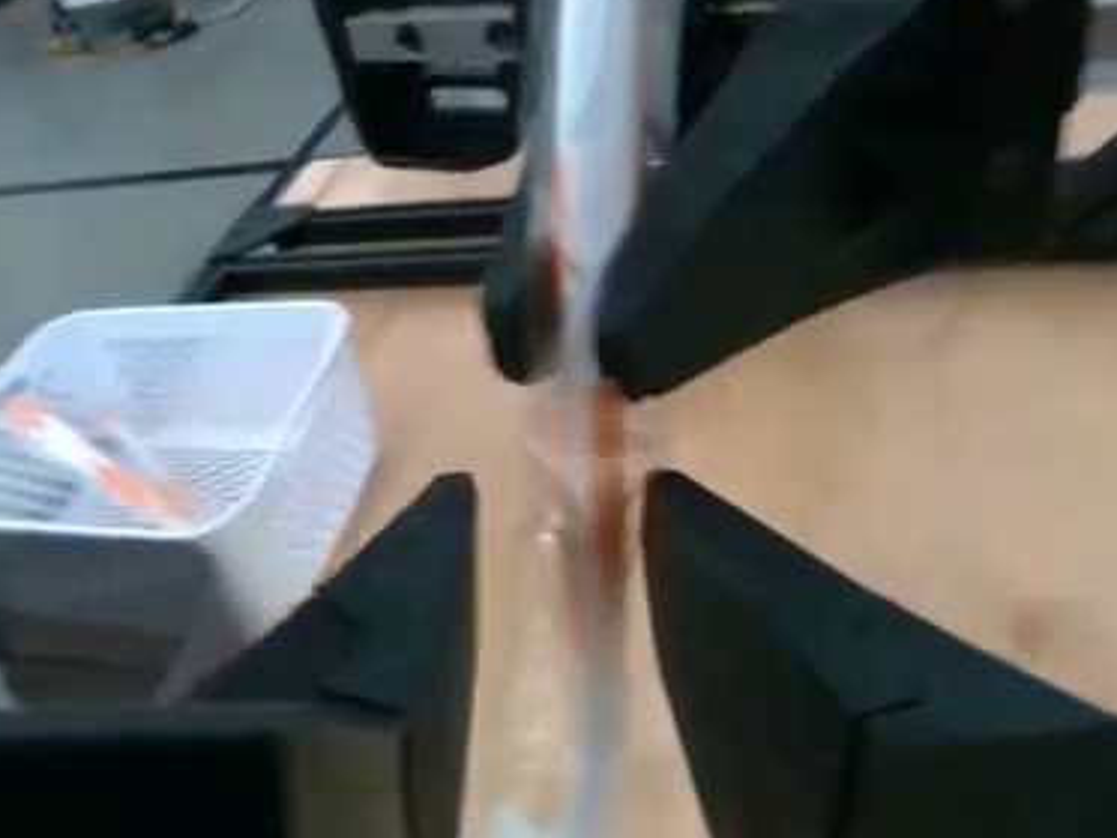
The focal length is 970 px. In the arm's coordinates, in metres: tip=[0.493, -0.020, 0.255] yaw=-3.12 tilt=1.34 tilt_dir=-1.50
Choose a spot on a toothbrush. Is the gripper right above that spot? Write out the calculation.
Toothbrush: pixel (591, 145)
Spot straight below the gripper: (552, 504)
Error right in the picture ~ 0.011 m
Error up in the picture ~ 0.013 m
Picture right, in the arm's axes = (cos(yaw), sin(yaw)) = (cos(-3.12), sin(-3.12)) = (-1.000, -0.022)
Picture up, in the arm's axes = (-sin(yaw), cos(yaw)) = (0.022, -1.000)
Move = error right * picture right + error up * picture up = 0.011 * (-1.000, -0.022) + 0.013 * (0.022, -1.000) = (-0.011, -0.013) m
New position = tip + move = (0.493, -0.020) + (-0.011, -0.013) = (0.482, -0.033) m
Length of the move = sqrt((-0.011)**2 + (-0.013)**2) = 0.017 m
Lined up (within 0.02 m)? 0.017 < 0.02, so yes
